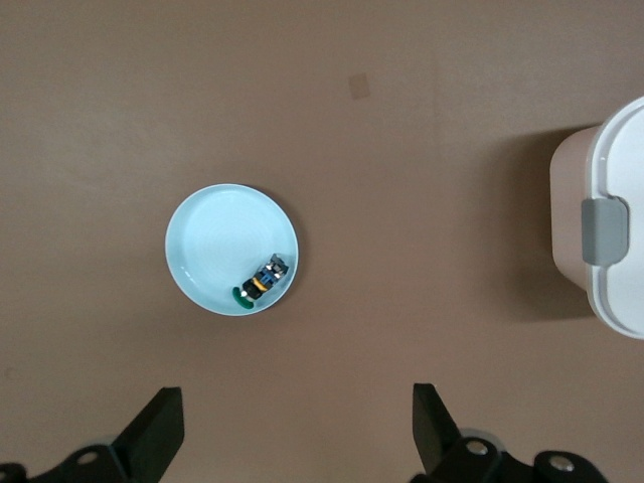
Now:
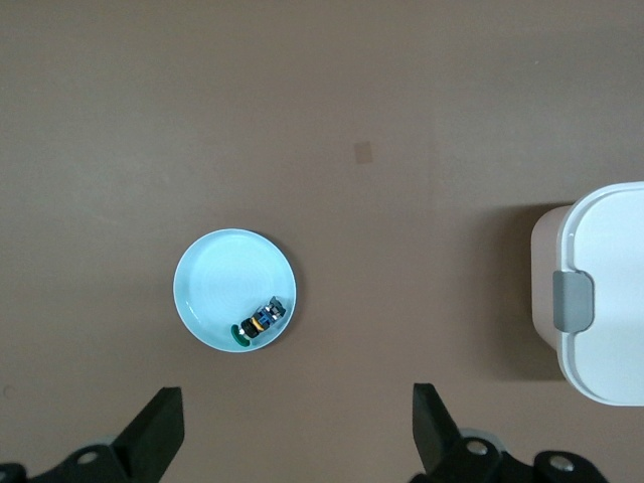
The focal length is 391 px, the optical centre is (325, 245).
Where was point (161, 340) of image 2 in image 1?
[160, 309]
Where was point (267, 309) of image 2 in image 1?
[268, 268]
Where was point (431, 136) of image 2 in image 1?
[434, 60]
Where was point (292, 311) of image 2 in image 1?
[295, 268]
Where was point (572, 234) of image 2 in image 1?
[603, 158]
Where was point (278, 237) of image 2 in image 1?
[273, 190]
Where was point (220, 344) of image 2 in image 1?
[222, 308]
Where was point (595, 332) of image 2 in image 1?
[630, 263]
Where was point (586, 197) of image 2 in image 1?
[618, 113]
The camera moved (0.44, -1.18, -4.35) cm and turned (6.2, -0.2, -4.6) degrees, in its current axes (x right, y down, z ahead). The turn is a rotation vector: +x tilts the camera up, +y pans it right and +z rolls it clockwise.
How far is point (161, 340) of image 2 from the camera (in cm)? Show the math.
In image 1: (160, 309)
Lens distortion: small
Without the rotation = (160, 309) rotated by (-6.2, 0.2, 4.6) degrees = (152, 339)
Parallax in x = 152 - 161 = -9 px, too small to triangulate
Depth: about 60.9 cm
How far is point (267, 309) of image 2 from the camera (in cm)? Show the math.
In image 1: (268, 268)
Lens distortion: small
Without the rotation = (268, 268) rotated by (-6.2, 0.2, 4.6) degrees = (265, 306)
Parallax in y = 306 - 309 = -3 px, too small to triangulate
Depth: about 55.8 cm
